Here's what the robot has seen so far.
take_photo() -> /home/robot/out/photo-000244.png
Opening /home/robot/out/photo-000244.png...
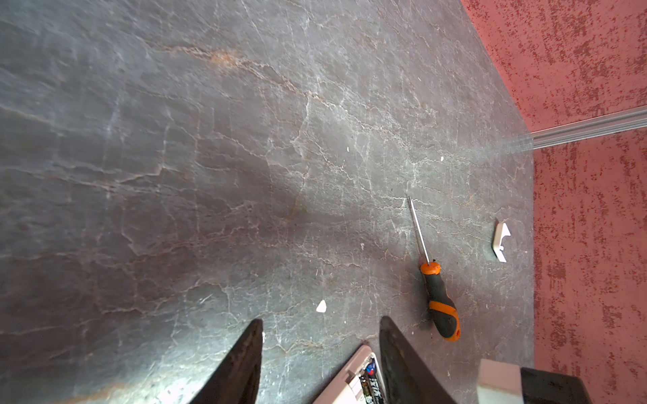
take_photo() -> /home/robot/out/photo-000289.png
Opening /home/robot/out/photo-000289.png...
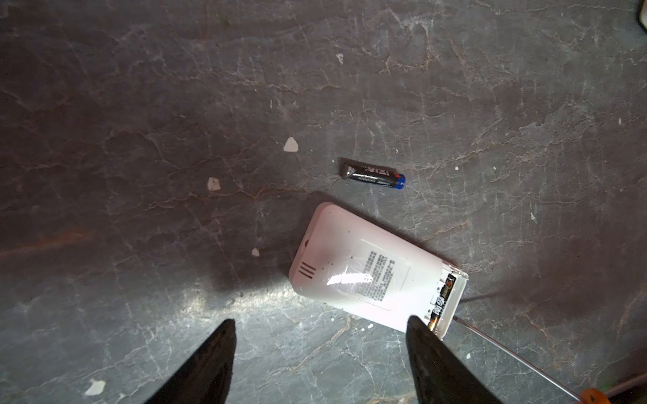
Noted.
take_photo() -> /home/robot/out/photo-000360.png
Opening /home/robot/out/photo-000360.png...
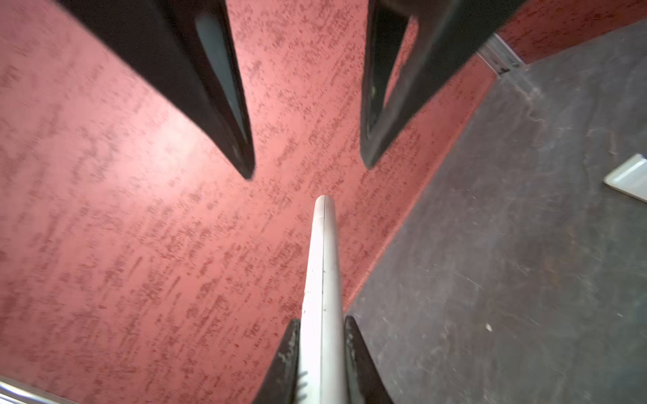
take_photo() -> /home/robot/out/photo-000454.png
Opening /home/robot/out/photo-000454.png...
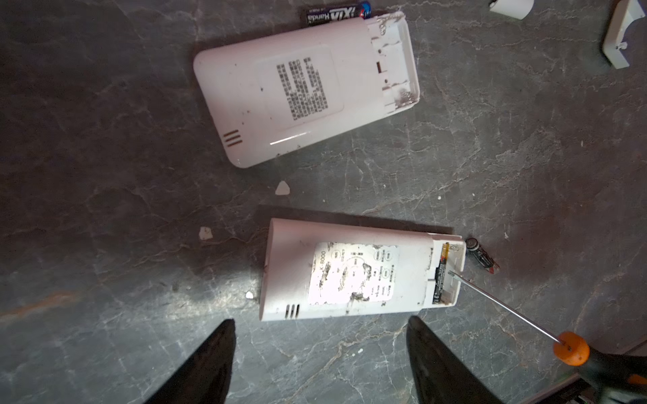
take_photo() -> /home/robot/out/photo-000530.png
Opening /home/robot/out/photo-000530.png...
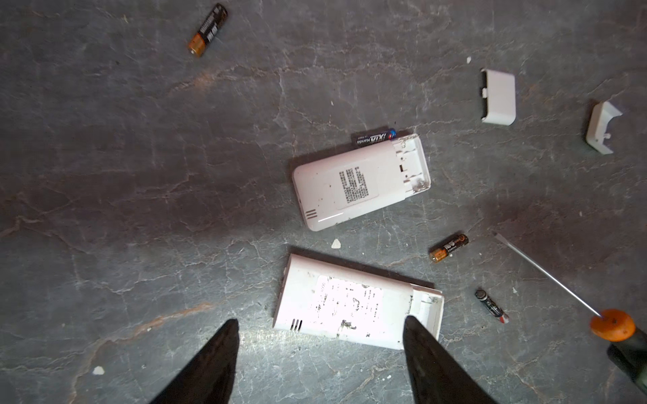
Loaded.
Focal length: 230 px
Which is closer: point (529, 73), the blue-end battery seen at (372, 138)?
The blue-end battery seen at (372, 138).

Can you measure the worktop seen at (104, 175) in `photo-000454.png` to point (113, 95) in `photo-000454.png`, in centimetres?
Roughly 3.5 cm.

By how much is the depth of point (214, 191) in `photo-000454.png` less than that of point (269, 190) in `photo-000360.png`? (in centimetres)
39.3 cm.

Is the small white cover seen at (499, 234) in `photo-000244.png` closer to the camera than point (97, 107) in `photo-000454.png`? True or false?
False.

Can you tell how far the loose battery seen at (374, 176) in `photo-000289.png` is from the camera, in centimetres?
Roughly 14.3 cm.

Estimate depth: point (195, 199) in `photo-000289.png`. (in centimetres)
Roughly 12.5 cm.

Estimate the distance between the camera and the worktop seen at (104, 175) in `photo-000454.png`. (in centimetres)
Roughly 10.8 cm.

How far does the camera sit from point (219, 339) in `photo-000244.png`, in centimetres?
Roughly 12.7 cm.

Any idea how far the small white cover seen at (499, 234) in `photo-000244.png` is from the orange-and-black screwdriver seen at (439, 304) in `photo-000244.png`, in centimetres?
Roughly 23.2 cm.

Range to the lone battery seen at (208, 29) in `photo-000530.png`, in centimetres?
Roughly 17.8 cm.

